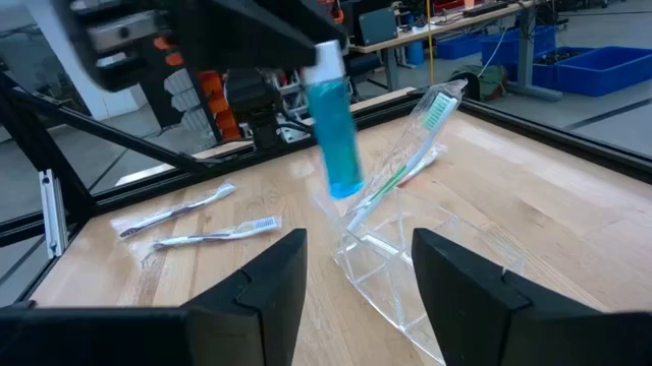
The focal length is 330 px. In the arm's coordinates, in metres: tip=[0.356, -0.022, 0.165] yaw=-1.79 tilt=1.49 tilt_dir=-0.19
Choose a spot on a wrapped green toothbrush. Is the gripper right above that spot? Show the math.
Wrapped green toothbrush: at (414, 137)
Going straight down, the gripper lands: below the image
Error right in the image ≈ 0.053 m
Error up in the image ≈ 0.168 m
Image right, in the arm's axes = (cos(yaw), sin(yaw)) = (cos(-1.79), sin(-1.79)) = (-0.217, -0.976)
Image up, in the arm's axes = (-sin(yaw), cos(yaw)) = (0.976, -0.217)
Move = error right · image right + error up · image up = 0.053 · (-0.217, -0.976) + 0.168 · (0.976, -0.217) = (0.152, -0.088) m
New position = tip + move = (0.356, -0.022) + (0.152, -0.088) = (0.508, -0.110) m
Distance to move = √(0.152² + (-0.088)²) = 0.176 m
Lined up (within 0.02 m)? 0.176 ≥ 0.02, so no
